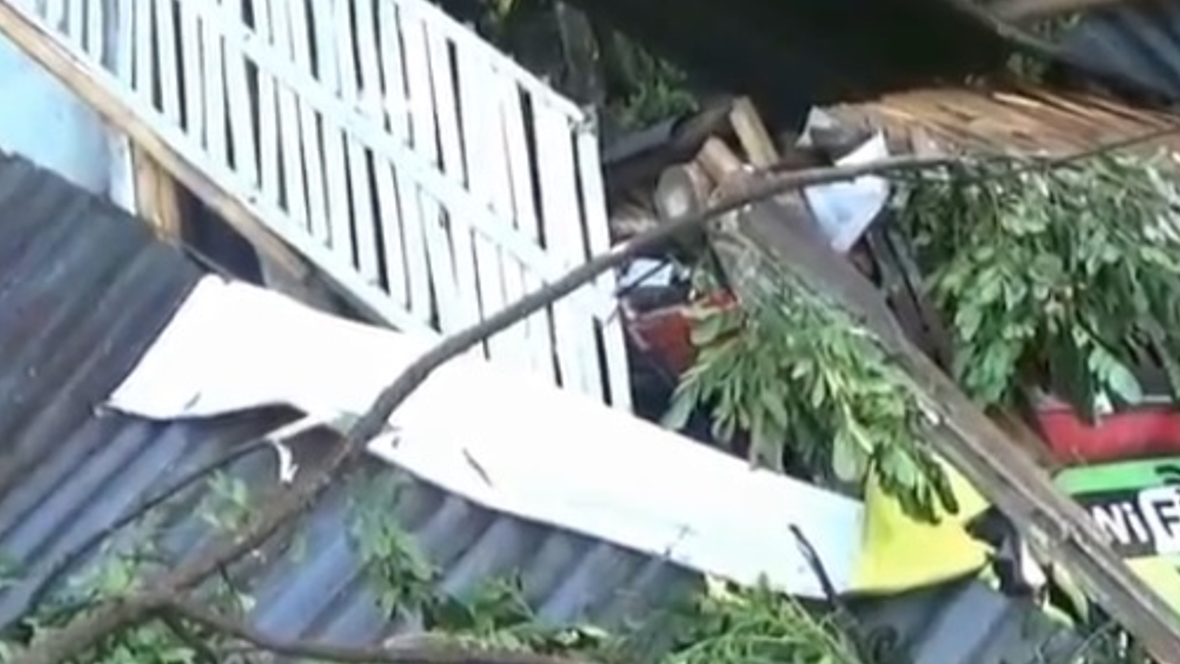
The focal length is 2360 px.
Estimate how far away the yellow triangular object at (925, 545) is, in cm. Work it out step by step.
Edge pixels: (858, 552), (990, 552)
Real size ≈ 19.1 cm
Apparent size = 990 − 858 = 132 px
Depth = focal length × real size ÷ apparent size = 2360 × 19.1 ÷ 132 = 341.5 cm
